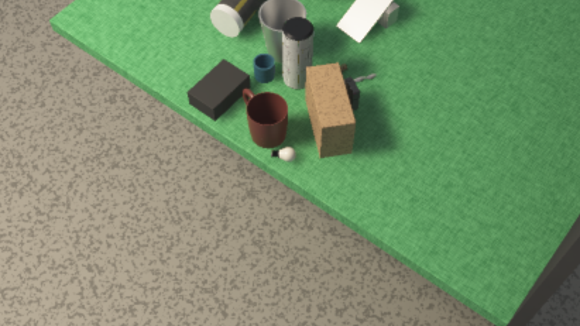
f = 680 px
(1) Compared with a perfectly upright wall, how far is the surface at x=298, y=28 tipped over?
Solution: 89°
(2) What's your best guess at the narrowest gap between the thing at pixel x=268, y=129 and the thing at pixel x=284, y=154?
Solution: 1.1 cm
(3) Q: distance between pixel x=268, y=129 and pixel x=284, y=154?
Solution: 5.4 cm
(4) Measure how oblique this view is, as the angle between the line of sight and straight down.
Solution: 33°
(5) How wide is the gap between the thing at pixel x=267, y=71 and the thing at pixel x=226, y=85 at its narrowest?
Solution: 1.9 cm
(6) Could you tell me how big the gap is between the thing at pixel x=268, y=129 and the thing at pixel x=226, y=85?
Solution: 2.1 cm
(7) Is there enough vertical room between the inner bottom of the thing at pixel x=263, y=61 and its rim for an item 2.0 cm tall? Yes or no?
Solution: yes
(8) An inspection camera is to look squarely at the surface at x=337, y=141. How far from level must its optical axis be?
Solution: 0°
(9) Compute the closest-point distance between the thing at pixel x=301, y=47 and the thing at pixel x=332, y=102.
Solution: 2.3 cm
